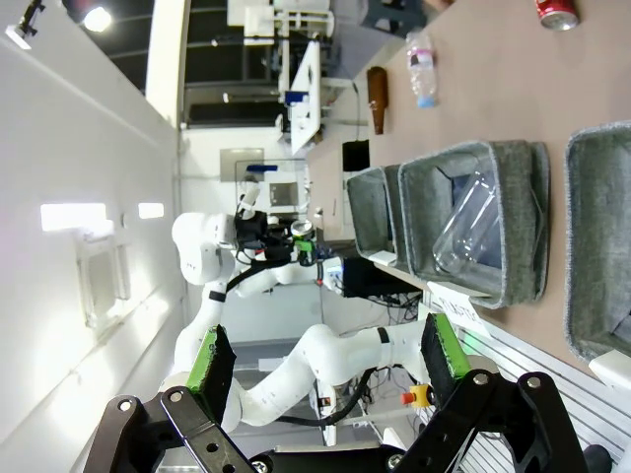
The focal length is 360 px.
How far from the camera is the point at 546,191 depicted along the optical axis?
401 millimetres

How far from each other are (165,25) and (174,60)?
77.4cm

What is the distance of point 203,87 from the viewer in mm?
5658

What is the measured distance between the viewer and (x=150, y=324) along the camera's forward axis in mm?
3699

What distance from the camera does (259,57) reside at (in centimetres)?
571.3

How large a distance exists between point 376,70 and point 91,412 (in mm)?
2776

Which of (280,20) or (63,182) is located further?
(280,20)

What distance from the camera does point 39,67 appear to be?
1.667m

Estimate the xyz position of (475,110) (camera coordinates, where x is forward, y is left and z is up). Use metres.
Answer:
(0.555, -0.277, 0.229)

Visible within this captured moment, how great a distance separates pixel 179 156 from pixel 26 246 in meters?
4.355

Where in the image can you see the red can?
(557, 9)

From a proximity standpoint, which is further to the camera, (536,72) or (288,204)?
(288,204)

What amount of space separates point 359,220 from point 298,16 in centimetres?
488.8

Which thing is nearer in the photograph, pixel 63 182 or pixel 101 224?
pixel 63 182

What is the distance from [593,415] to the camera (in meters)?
0.330

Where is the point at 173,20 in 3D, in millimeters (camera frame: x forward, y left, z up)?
(4994, 2462, 3824)

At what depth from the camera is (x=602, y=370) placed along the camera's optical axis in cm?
23.8

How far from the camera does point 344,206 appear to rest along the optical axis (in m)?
1.986
